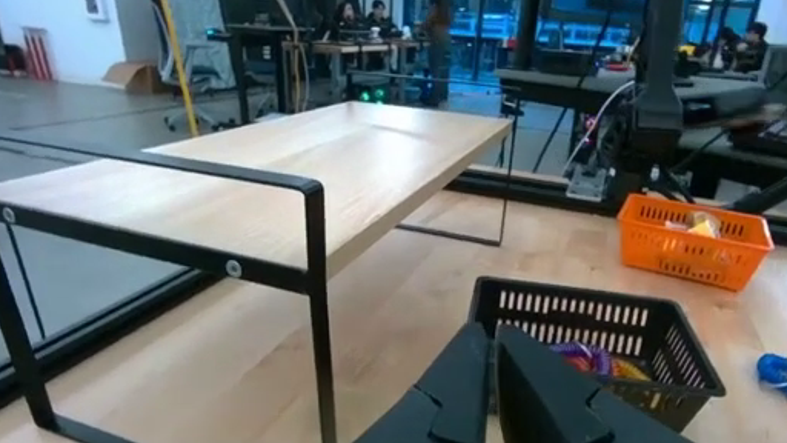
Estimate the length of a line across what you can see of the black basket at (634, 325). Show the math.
True size ≈ 17.3 cm
Opposite edges: (500, 278), (724, 391)
Size in pixels = √((724 - 500)² + (391 - 278)²) = 251 px
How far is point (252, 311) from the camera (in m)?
0.443
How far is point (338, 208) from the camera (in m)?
0.264
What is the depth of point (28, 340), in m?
0.291
